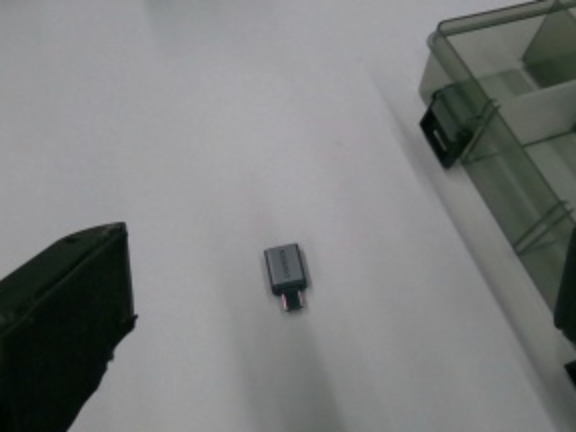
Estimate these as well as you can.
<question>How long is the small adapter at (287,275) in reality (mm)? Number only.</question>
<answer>25</answer>
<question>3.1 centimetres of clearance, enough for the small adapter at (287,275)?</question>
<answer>yes</answer>
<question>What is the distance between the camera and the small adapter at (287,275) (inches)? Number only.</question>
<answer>6.8</answer>
